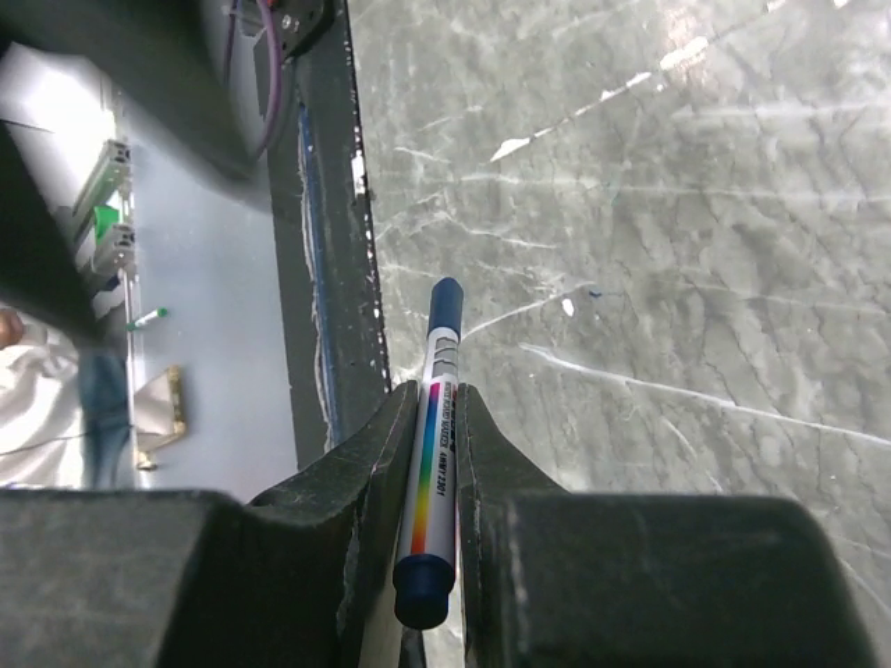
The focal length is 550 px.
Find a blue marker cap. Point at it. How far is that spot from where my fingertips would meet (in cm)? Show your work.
Where the fingertips would meet: pixel (436, 399), depth ≈ 14.9 cm
Blue marker cap: pixel (422, 576), depth ≈ 9.4 cm
Ahead = object depth − fingertip depth = 9.4 − 14.9 = -5.5 cm
Right of the fingertips ≈ 0.0 cm
Down from the fingertips ≈ 2.4 cm
Distance = √(ahead² + right² + down²) = √((-5.5)² + 0.0² + 2.4²) = 6.0 cm
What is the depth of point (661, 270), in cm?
21.7
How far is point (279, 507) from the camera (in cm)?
7.2
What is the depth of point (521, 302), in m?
0.267
